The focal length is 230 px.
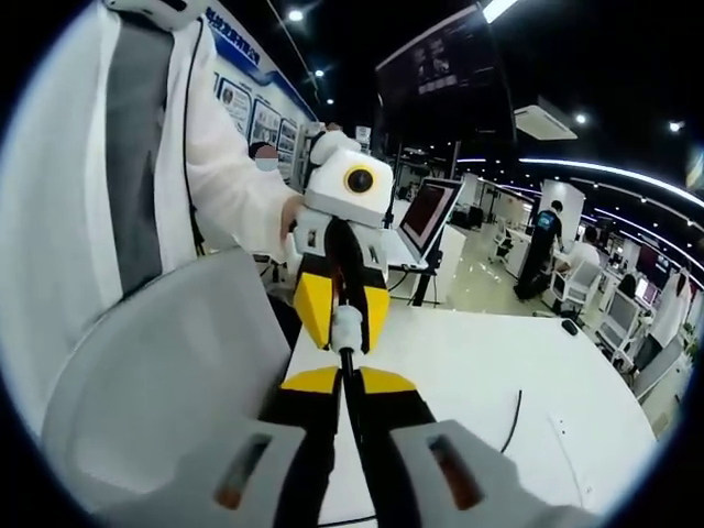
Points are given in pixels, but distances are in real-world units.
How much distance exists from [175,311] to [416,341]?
0.51 metres

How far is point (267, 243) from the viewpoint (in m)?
0.28

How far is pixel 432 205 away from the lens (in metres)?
0.65

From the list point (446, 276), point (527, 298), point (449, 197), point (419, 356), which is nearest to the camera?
point (419, 356)

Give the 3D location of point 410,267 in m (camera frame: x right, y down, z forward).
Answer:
(0.153, 0.005, 0.592)

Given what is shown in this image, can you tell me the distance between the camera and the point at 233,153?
28.9cm

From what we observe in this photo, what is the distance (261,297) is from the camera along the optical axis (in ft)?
1.25

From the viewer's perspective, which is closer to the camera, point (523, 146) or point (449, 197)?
point (449, 197)

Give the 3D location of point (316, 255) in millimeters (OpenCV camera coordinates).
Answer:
(-26, -7, 166)

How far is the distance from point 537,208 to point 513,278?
101.76 inches

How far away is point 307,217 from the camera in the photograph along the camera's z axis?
0.645 feet

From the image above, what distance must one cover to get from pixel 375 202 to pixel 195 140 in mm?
280

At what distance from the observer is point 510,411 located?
32.3 centimetres

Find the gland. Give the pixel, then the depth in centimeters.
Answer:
(345, 326), 13.3 centimeters

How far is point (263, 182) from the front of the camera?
0.28m

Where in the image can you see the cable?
[348,366]

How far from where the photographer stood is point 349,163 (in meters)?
0.18

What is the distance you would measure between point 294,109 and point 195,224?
3685mm

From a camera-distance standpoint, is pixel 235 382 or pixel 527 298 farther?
pixel 527 298
